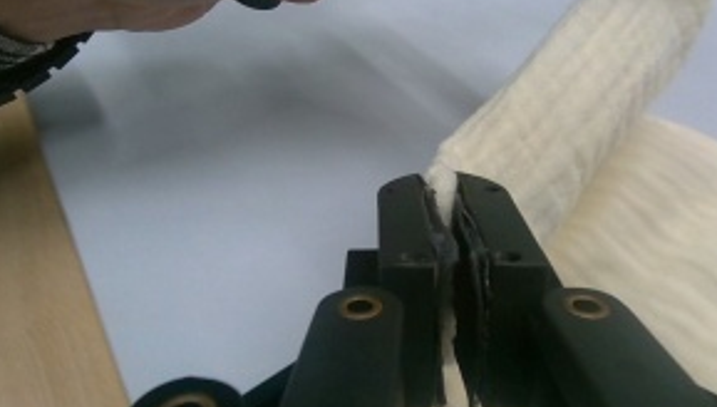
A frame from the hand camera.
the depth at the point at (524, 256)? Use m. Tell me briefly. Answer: 0.076 metres from the camera.
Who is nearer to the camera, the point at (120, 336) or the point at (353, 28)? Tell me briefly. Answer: The point at (120, 336), by the look of it.
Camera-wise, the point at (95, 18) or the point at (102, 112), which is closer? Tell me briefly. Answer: The point at (95, 18) is closest.
